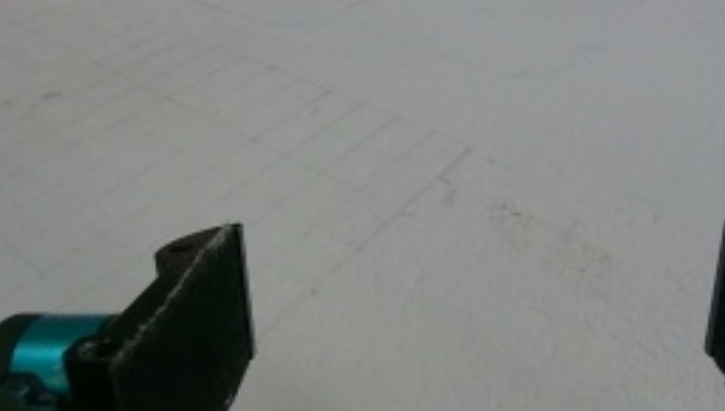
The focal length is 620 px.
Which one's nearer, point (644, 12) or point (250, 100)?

point (250, 100)

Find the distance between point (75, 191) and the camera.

24.7cm

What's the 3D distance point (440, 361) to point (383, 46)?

19.7cm

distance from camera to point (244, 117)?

28.0cm

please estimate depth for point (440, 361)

17.5cm

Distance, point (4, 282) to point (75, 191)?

4.8cm

